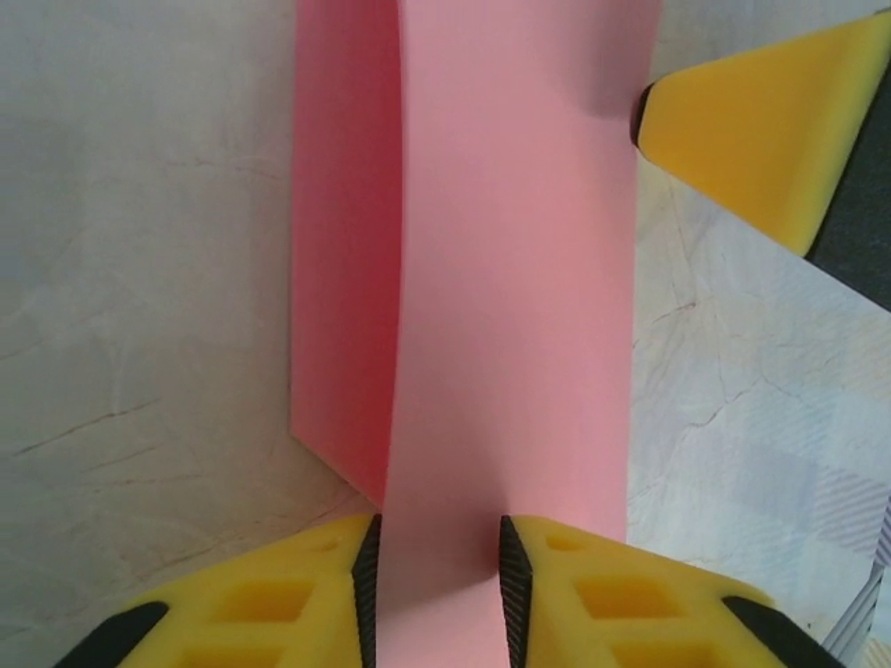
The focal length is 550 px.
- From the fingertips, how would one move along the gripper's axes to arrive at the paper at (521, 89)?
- right by 0.016 meters, then up by 0.069 meters, then forward by 0.048 meters
